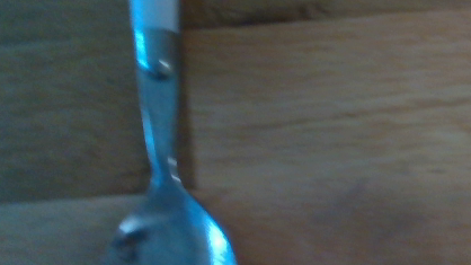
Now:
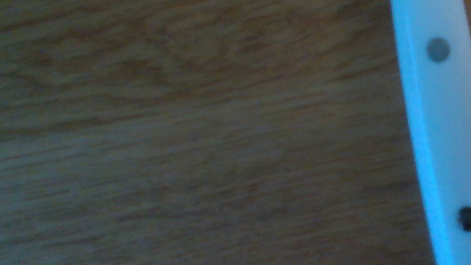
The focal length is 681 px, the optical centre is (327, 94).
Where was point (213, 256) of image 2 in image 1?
out of view
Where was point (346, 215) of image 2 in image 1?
out of view
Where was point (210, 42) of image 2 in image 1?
out of view
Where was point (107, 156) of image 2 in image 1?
out of view
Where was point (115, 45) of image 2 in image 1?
out of view
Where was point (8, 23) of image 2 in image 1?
out of view
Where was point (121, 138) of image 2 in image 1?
out of view
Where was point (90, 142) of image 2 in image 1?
out of view
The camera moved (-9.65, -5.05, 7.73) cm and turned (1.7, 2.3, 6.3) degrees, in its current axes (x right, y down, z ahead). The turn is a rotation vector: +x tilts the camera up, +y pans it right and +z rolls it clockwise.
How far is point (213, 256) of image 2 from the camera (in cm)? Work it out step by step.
In image 1: out of view, so can't triangulate
Estimated depth ≈ 15.2 cm
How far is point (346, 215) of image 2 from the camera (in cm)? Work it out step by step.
In image 1: out of view, so can't triangulate
Estimated depth ≈ 15.2 cm
